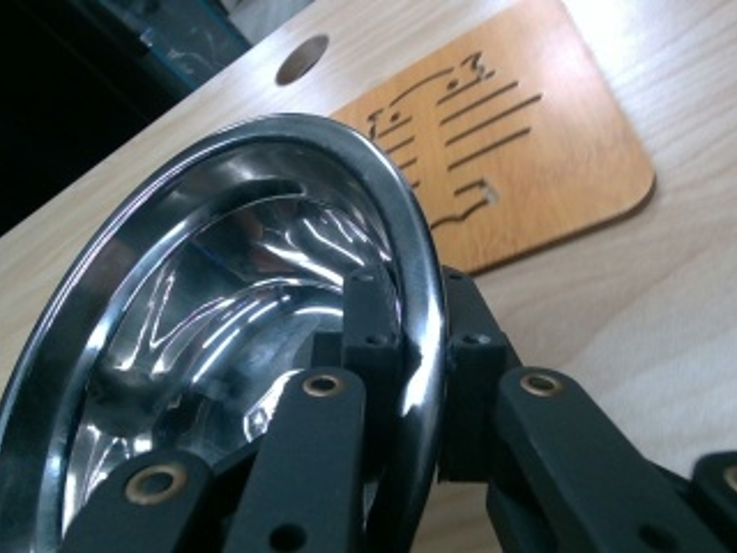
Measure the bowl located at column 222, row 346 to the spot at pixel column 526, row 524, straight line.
Just about 131 millimetres.

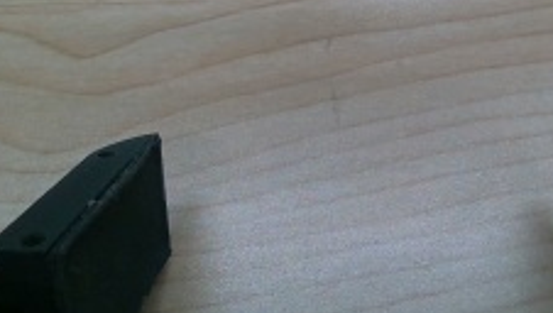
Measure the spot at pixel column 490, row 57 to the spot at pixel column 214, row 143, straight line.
Just about 72 millimetres.

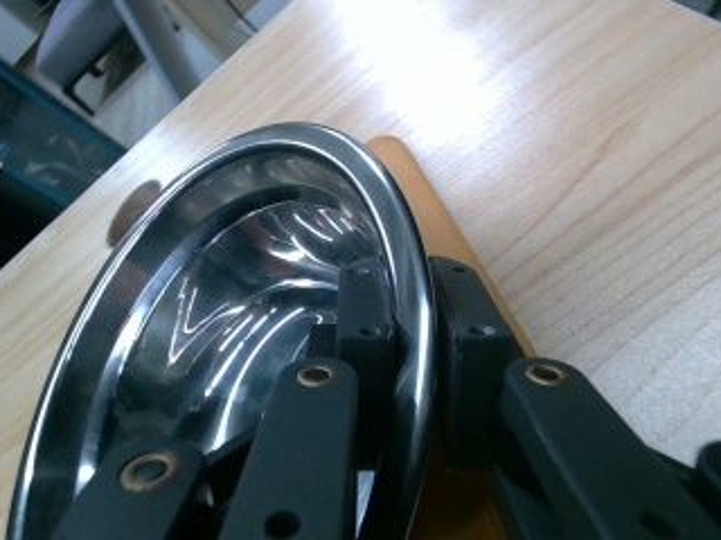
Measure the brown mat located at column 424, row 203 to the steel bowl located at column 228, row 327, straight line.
Just about 83 millimetres.

